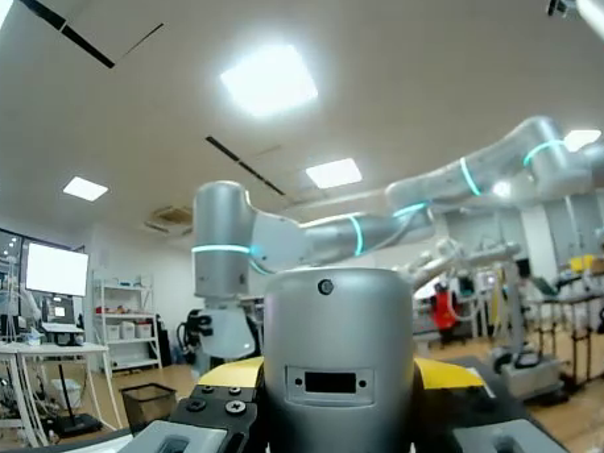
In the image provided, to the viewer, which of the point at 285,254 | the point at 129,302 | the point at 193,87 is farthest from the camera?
the point at 129,302

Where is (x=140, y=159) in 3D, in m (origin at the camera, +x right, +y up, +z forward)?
(-1.878, 0.770, 2.769)

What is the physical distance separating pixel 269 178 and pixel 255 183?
229 millimetres

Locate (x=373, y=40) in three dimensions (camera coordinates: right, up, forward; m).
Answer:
(0.457, 1.359, 1.643)

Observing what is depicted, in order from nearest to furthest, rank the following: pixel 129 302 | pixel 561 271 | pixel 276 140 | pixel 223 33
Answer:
pixel 223 33
pixel 276 140
pixel 561 271
pixel 129 302

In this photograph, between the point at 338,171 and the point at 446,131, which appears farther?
the point at 338,171

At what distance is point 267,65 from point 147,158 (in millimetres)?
1849

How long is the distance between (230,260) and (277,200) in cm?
386.3

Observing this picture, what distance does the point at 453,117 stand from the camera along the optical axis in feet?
7.995

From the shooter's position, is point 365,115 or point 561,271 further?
point 561,271

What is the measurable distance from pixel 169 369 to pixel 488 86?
231.00 inches

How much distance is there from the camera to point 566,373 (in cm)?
116.5

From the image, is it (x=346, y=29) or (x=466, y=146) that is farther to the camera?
(x=466, y=146)

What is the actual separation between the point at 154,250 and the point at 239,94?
163.02 inches

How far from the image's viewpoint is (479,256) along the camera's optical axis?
168.6 cm

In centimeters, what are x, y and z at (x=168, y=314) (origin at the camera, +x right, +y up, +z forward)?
(-266.1, -163.6, 482.2)

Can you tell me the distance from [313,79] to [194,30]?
1030 millimetres

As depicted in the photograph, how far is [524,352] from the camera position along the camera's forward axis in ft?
4.920

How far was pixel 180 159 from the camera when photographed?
290.4 centimetres

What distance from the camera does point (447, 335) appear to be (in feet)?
12.776

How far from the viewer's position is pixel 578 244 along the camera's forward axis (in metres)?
2.804

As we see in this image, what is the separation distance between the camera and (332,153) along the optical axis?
123.34 inches

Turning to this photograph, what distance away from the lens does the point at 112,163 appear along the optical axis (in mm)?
2710
